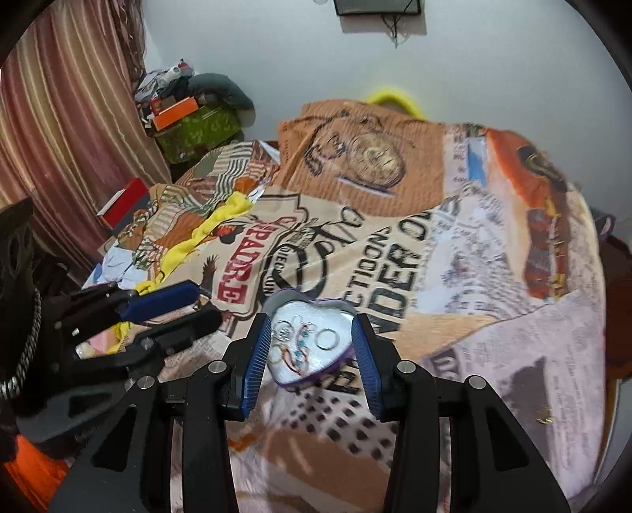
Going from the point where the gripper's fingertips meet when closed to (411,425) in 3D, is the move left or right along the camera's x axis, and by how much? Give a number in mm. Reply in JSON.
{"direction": "right", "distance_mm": 27}

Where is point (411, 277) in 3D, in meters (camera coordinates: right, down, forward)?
(0.117, 0.019, 0.257)

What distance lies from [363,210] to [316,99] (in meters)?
1.136

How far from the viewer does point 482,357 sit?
0.517 feet

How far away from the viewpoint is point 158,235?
696mm

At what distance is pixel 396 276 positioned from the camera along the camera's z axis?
265 mm

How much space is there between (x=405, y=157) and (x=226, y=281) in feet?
1.476

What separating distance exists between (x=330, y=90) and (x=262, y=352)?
143.0 cm

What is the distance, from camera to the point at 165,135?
1249mm

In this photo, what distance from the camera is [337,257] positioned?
0.289 metres

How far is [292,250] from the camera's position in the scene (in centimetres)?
31.3

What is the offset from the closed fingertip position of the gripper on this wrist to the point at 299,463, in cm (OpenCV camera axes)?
(-0.8, 11.6, 0.7)

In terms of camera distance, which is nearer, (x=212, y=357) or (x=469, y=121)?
(x=212, y=357)

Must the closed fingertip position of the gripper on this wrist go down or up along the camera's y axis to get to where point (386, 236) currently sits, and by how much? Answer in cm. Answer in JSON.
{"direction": "up", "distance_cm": 6.6}

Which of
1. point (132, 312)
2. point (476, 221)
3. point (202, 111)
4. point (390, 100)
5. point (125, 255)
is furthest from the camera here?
point (202, 111)

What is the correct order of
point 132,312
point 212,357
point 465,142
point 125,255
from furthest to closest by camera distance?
1. point 125,255
2. point 465,142
3. point 212,357
4. point 132,312

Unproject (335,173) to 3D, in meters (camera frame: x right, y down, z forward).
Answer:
(0.053, -0.173, 0.457)

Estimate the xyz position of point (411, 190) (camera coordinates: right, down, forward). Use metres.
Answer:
(0.209, -0.144, 0.450)

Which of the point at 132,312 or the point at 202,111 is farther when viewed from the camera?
the point at 202,111

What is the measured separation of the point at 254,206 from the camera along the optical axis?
49.3 cm

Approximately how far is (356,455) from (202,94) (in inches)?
65.11

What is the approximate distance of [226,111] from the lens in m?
1.358

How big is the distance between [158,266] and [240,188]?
0.396m

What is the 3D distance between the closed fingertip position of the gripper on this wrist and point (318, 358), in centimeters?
9.6

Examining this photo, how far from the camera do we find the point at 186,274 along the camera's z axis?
0.337 m

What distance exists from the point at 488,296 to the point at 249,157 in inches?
37.08

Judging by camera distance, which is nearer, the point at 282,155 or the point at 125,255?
the point at 282,155
